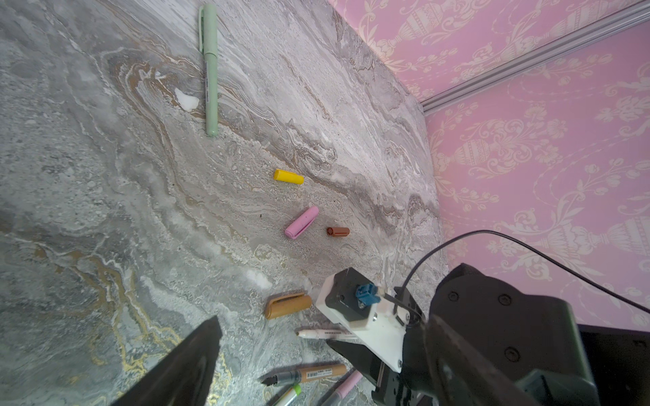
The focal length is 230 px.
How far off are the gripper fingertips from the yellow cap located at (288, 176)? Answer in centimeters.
Approximately 20.4 cm.
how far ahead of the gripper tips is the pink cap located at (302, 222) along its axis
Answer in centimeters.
It's 17.8 cm.
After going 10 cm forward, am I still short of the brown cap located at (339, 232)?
yes
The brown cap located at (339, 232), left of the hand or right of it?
I'm going with right.
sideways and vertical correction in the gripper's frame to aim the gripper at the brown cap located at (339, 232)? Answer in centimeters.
It's 2.8 cm to the right and 10.2 cm down in the gripper's frame.
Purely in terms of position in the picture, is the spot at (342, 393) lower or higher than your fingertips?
In the picture, the spot at (342, 393) appears lower than the fingertips.
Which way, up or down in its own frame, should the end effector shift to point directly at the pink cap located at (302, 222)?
For pointing at the pink cap located at (302, 222), the required vertical shift in the gripper's own frame is down.
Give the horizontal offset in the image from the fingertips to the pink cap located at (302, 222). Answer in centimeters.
I'd say 2.2 cm to the left.
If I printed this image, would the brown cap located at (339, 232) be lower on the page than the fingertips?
No.
